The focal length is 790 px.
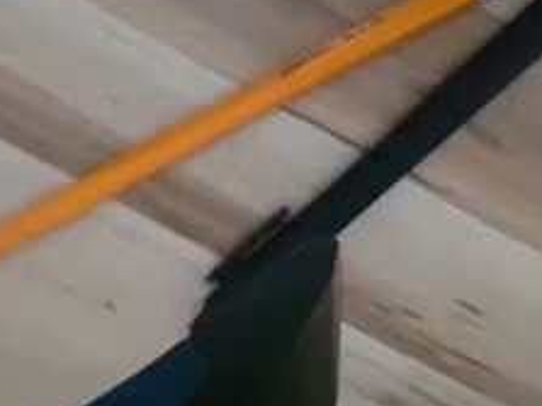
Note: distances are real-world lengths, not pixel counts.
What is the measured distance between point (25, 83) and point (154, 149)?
0.034 m

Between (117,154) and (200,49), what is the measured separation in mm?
35

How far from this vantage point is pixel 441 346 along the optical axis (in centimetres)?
20.1

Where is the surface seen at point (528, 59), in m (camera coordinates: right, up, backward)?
(0.055, 0.031, -0.161)

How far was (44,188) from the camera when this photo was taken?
208mm

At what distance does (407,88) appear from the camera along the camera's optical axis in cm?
17.3

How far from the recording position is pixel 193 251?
0.206 m

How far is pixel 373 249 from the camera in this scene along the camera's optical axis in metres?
0.192

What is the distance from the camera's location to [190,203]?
20.0 centimetres

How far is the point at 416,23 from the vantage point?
16.3 centimetres

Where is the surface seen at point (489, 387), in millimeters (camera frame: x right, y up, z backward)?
(58, -48, -204)

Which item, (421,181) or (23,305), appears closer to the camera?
(421,181)

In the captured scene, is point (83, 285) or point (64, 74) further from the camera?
point (83, 285)

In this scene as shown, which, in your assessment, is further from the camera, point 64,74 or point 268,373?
point 64,74

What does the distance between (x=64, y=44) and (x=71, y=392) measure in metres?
0.103

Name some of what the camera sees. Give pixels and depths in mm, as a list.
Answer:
- thin orange wooden pencil (210,122): 187 mm
- slim black pen (428,113): 172 mm

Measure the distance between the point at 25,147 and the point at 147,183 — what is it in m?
0.031

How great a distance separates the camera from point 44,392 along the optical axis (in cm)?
24.0
